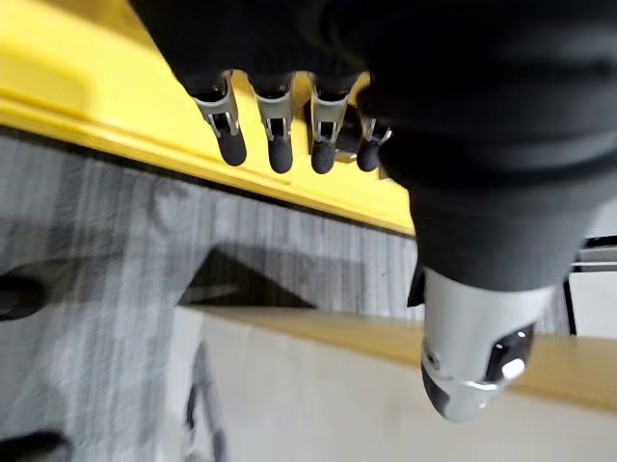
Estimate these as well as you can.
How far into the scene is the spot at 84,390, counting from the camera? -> 44.0 cm, roughly.
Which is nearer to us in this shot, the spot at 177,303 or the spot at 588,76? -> I'd say the spot at 588,76.
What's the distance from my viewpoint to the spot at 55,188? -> Roughly 44.6 cm from the viewpoint.
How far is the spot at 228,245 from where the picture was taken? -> Maybe 59.7 cm.
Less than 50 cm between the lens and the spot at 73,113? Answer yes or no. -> Yes
